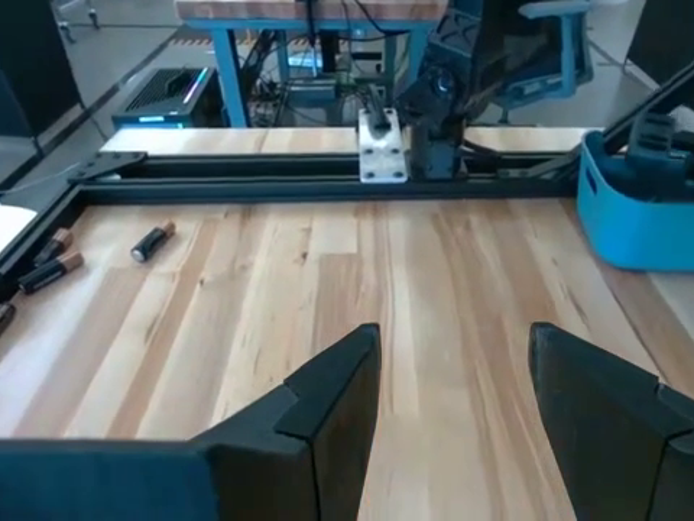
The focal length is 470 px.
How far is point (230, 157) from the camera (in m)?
0.53
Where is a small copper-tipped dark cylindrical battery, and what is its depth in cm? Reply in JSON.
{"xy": [151, 243], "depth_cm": 41.8}
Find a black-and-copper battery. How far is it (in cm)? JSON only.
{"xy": [55, 268], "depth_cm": 38.7}
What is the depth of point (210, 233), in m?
0.45
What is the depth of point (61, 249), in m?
0.41
